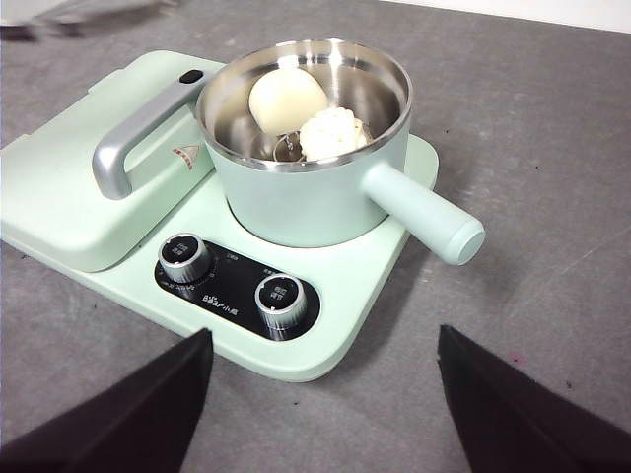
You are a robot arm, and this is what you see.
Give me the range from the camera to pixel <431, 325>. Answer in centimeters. 35.2
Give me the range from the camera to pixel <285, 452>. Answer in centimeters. 29.9
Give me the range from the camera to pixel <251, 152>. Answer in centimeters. 37.1
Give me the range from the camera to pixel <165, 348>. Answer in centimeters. 35.6
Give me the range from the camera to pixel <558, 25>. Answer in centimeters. 63.5
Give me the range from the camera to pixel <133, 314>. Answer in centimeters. 37.9
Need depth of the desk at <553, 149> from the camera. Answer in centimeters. 47.1
